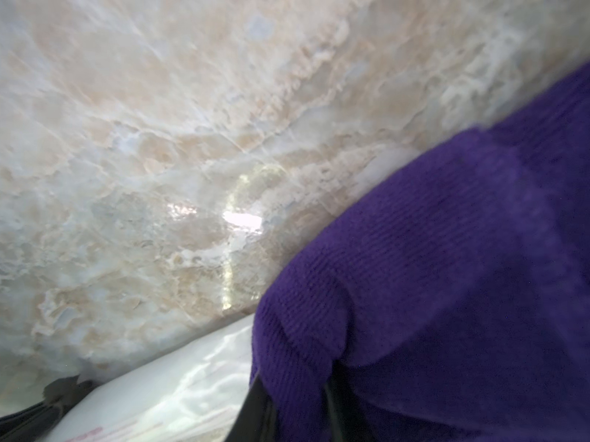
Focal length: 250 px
- Left or right: where is the white tube located at column 180, row 398 relative to the jaws?
- Left.
- Looking at the wrist camera feed, what's the up/down separation between the white tube located at column 180, row 398 and the gripper's pointing line in millimeters?
- Down by 22 millimeters.
